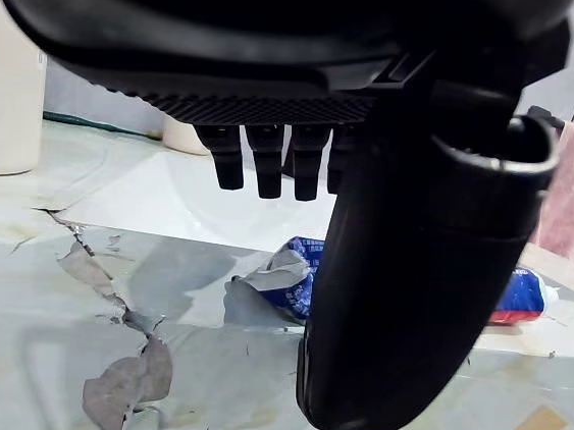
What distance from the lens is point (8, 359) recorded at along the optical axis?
0.120m

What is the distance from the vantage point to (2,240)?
151mm

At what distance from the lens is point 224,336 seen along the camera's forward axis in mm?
131

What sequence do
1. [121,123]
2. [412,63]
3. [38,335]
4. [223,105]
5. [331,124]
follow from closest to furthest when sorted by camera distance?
[412,63] → [223,105] → [331,124] → [38,335] → [121,123]

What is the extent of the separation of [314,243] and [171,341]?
76 millimetres

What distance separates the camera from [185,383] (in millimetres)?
134

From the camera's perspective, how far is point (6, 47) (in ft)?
0.660

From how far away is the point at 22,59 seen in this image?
8.25 inches

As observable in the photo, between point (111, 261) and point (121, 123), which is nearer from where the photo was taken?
point (111, 261)

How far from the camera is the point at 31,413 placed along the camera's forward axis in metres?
0.127

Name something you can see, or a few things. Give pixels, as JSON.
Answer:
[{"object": "tube", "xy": [291, 277]}]

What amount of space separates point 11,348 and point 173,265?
6.5 cm

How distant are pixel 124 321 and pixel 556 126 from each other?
0.852 meters

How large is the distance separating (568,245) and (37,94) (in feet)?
3.394

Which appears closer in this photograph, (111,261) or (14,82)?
(111,261)

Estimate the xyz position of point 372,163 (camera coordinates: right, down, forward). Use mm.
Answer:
(11, -7, 41)

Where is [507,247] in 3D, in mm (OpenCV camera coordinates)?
(29, 4, 39)

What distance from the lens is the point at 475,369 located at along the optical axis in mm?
155
